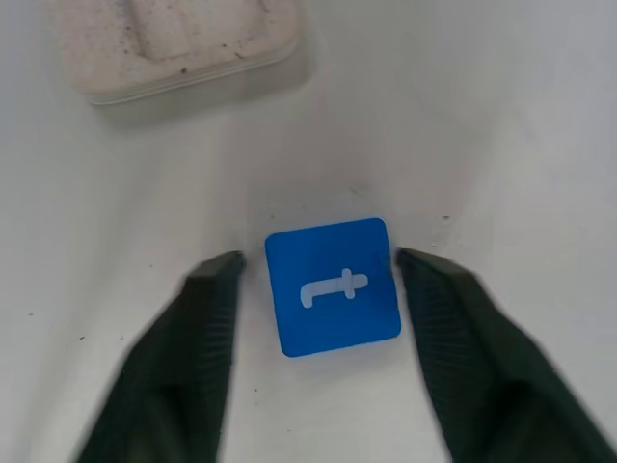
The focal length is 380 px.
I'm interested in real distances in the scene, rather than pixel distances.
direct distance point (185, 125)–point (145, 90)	0.5 in.
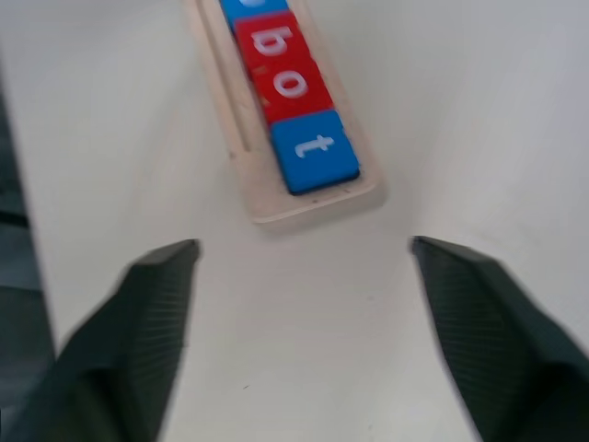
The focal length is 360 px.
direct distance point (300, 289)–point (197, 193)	2.5 in.
